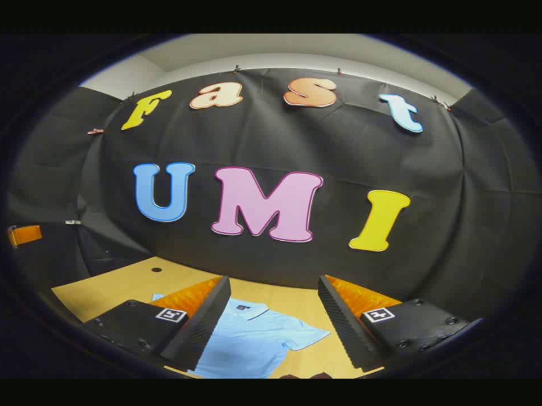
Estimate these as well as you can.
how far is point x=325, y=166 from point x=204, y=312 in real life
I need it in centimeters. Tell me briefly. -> About 59.1 centimeters apart.
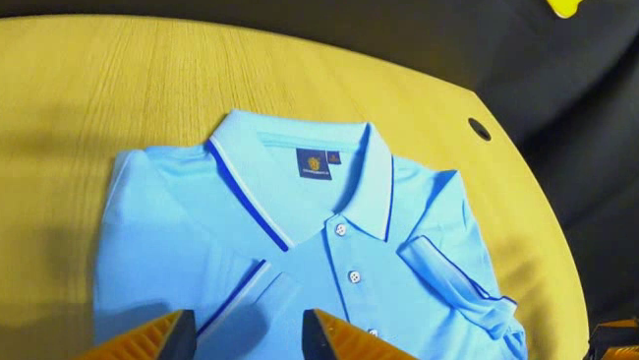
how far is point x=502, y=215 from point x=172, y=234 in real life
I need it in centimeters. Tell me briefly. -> About 39.7 centimeters apart.
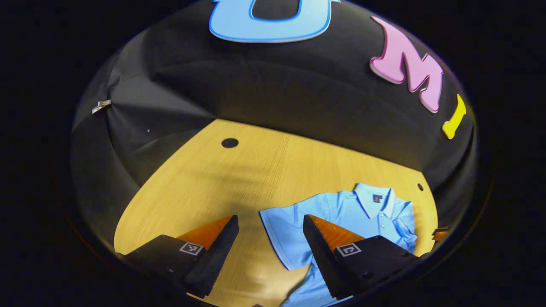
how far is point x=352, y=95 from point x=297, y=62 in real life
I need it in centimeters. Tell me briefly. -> About 15.8 centimeters apart.
